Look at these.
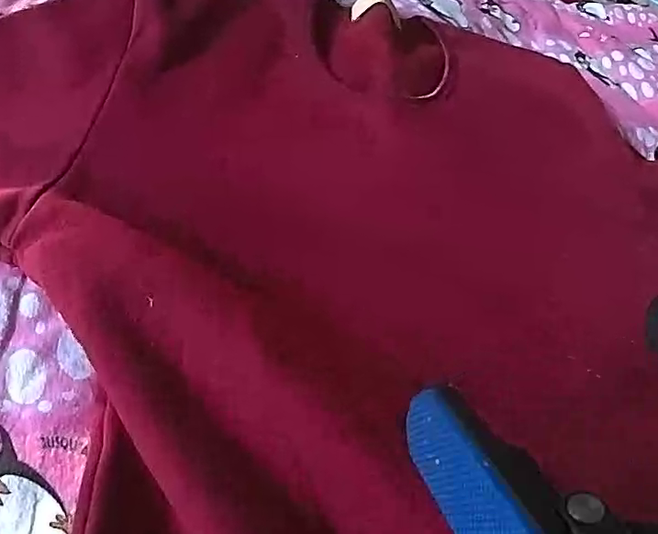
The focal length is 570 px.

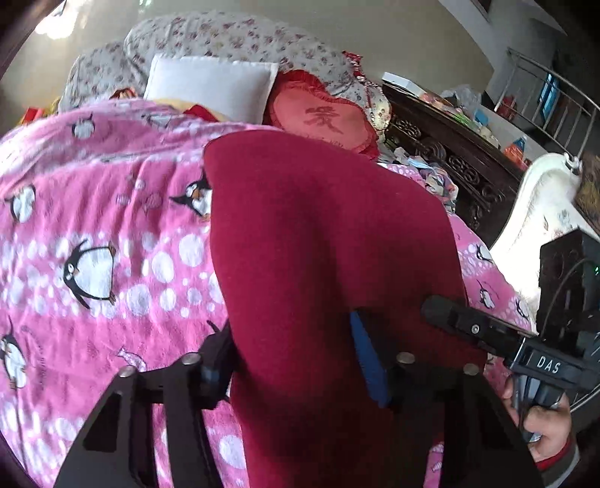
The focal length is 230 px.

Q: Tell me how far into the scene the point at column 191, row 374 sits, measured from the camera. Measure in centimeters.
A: 6.8 centimeters.
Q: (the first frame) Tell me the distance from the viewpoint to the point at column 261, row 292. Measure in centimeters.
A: 23.8 centimeters.
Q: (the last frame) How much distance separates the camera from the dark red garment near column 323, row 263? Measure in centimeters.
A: 11.9 centimeters.
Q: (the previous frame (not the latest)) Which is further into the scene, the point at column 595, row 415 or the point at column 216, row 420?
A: The point at column 595, row 415.
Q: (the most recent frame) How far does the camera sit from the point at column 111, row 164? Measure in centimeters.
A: 14.6 centimeters.
